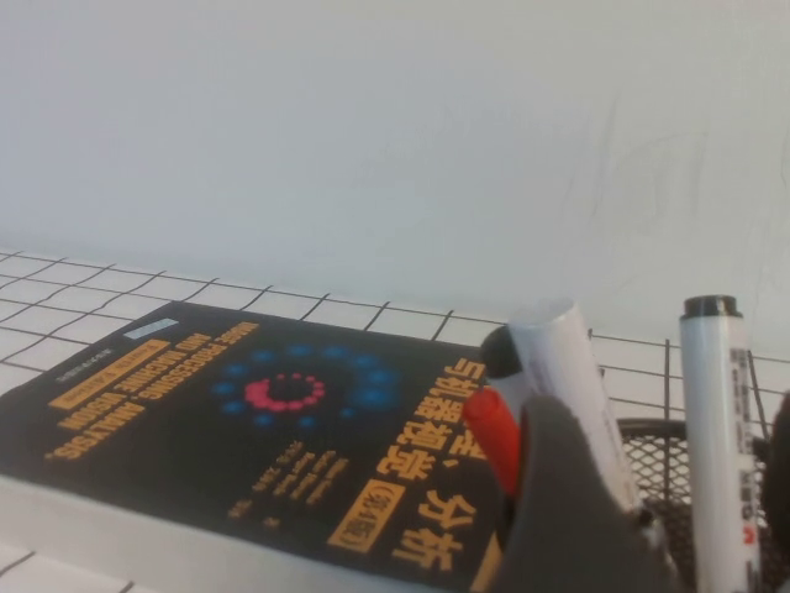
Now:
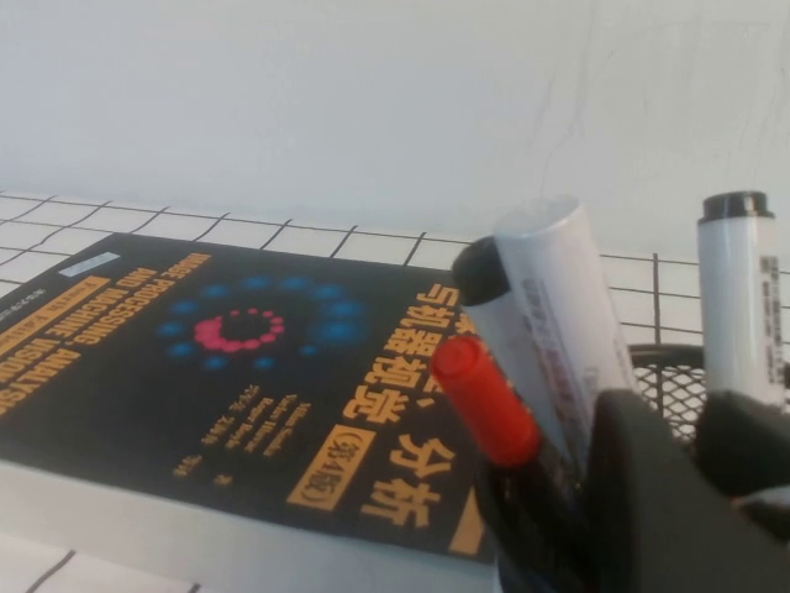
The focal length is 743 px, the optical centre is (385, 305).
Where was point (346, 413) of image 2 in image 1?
[379, 469]
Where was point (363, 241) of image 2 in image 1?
[395, 316]
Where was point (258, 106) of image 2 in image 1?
[305, 192]
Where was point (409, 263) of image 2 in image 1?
[436, 338]
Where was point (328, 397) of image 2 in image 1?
[364, 454]
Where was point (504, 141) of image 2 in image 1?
[527, 231]
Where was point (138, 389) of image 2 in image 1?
[197, 440]
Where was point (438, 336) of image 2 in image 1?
[463, 405]
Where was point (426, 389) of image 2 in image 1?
[451, 451]
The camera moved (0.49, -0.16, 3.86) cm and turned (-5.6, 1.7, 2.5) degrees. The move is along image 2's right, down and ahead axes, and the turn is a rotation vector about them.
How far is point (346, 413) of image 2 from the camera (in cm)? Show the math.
Same point in image 1: (379, 469)
Lens distortion: small
Without the rotation = (379, 469) rotated by (5.6, -1.7, -2.5) degrees = (363, 395)
Parallax in y = 395 − 413 = -18 px
Pixels from centre = 395 − 305 = 90 px
Depth = (focal length × move down − pixels from centre × move ahead) / parallax = (743 × (-0.16) − 90 × 3.86) / (-18) = (-118.88 − 347.4) / (-18) = -466.28 / (-18) = 25.9 cm
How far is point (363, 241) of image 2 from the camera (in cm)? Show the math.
Same point in image 1: (395, 316)
Lens distortion: small
Without the rotation = (395, 316) rotated by (5.6, -1.7, -2.5) degrees = (372, 243)
Parallax in x = 372 − 363 = 9 px, too small to triangulate
Depth ≈ 48.1 cm
